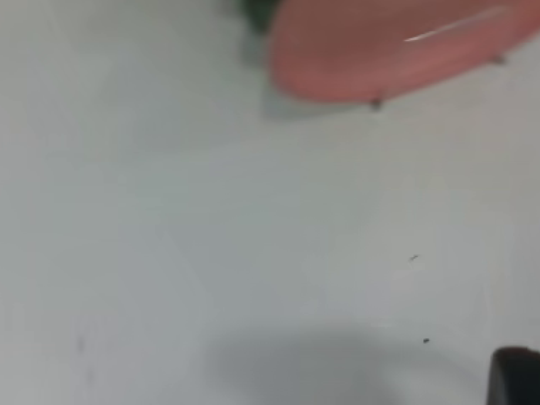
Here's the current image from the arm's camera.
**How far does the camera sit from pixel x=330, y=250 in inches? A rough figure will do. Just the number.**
21

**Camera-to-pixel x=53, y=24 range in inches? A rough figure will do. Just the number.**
23

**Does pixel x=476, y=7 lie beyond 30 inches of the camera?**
no

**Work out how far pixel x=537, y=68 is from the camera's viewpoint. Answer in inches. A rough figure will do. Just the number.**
21

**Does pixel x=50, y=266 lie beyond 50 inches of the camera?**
no

